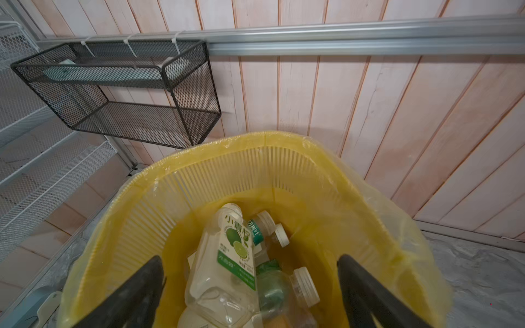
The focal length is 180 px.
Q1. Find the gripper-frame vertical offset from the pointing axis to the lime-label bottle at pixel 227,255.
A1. down by 0.100 metres

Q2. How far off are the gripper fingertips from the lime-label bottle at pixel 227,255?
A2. ~0.131 metres

